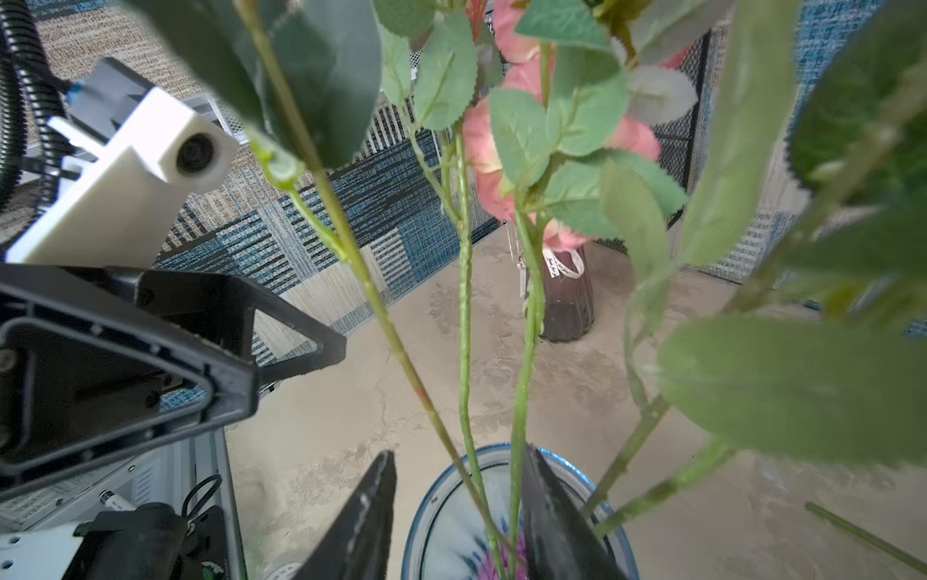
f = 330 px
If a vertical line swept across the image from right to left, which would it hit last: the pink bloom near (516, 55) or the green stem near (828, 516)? The pink bloom.
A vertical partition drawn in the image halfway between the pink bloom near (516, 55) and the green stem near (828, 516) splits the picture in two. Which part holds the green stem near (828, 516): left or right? Right.
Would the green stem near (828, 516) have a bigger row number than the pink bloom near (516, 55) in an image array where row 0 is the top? Yes.
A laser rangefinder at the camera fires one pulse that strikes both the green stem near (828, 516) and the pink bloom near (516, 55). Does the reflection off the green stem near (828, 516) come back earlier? No.
